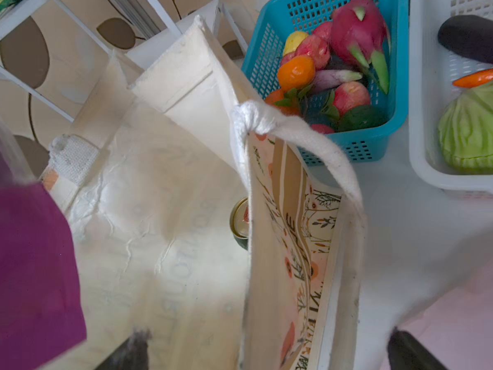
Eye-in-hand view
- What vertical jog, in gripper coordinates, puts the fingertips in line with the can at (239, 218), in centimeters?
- Down 8.9 centimeters.
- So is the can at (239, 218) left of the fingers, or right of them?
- Left.
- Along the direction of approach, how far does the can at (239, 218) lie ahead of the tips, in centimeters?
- Approx. 21.9 centimeters.
